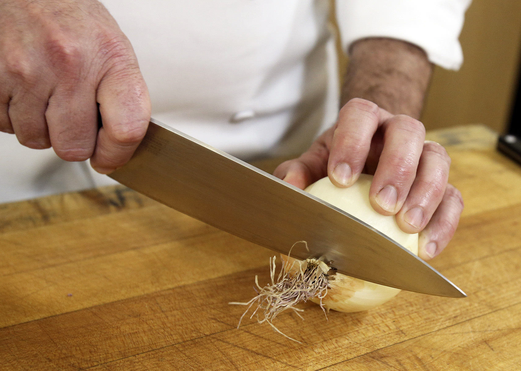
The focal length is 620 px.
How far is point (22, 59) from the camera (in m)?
0.344
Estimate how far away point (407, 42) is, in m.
0.540
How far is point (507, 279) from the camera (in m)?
0.444
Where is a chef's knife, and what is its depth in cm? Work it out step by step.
Location: (269, 210)
Endpoints: (136, 153), (464, 294)
Apparent size = √((464 − 136)² + (294 − 153)²) = 357 px
Actual size ≈ 22.4 cm
Distance from the camera = focal length × actual size ÷ apparent size = 620 × 22.4 ÷ 357 = 38.9 cm
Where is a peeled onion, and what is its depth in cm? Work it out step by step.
Location: (362, 210)
Endpoints: (357, 310), (360, 175)
Apparent size = √((360 − 357)² + (310 − 175)²) = 135 px
Actual size ≈ 8.6 cm
Distance from the camera = focal length × actual size ÷ apparent size = 620 × 8.6 ÷ 135 = 39.5 cm
